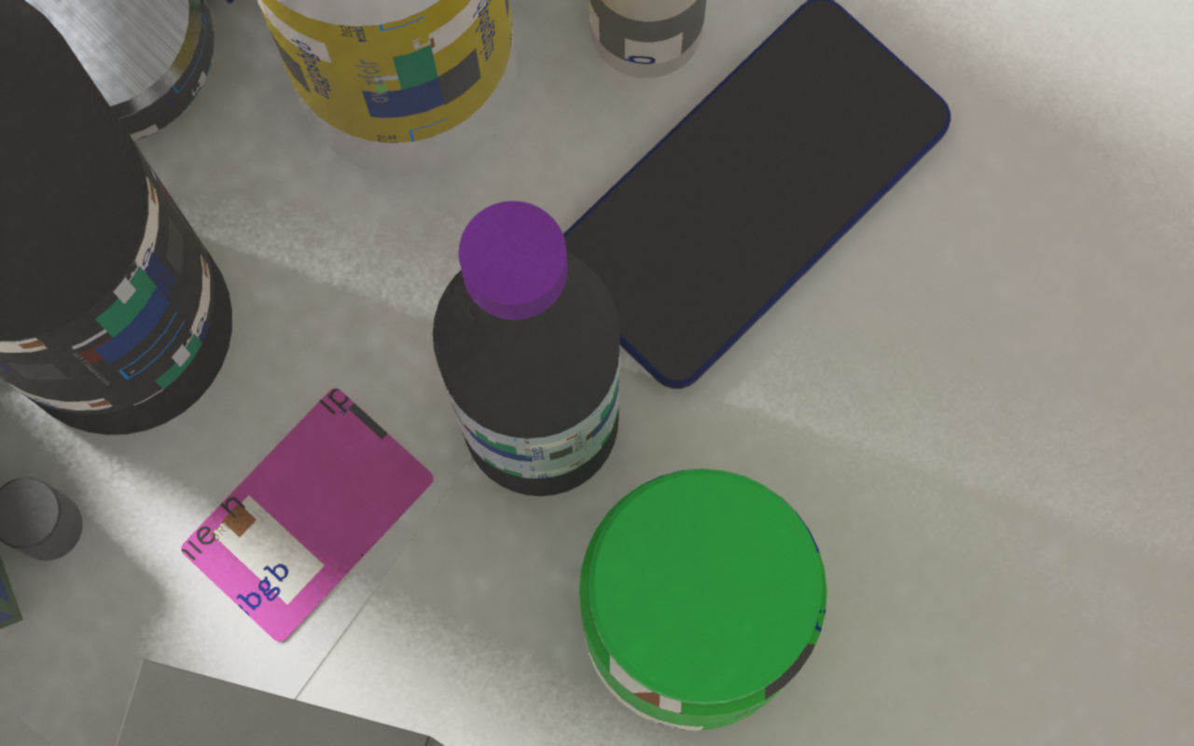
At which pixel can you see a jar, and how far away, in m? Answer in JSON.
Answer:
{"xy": [701, 598], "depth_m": 0.685}

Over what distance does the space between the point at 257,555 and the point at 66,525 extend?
7.1cm

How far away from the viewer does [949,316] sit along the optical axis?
32.29 inches

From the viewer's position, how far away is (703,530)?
2.262ft

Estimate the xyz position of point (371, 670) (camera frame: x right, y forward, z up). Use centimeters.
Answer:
(-8.4, 79.2, -11.1)

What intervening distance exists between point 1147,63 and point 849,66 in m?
0.120

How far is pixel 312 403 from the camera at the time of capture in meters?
0.814

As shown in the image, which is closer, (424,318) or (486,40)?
(486,40)

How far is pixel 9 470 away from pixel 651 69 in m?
0.293

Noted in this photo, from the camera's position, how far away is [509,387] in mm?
653

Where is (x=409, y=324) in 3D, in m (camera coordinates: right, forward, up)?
(-0.073, 0.821, 0.019)

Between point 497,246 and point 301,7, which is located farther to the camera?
point 301,7

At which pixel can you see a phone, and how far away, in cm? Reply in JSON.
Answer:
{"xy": [755, 188], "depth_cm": 82.3}

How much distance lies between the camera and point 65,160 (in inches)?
23.14

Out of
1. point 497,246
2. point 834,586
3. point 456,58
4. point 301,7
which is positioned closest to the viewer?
point 497,246

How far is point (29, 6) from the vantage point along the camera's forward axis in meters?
0.601

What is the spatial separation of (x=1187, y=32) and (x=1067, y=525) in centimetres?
20.7

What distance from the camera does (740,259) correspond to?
0.817m

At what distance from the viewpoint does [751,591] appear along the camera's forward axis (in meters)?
0.685
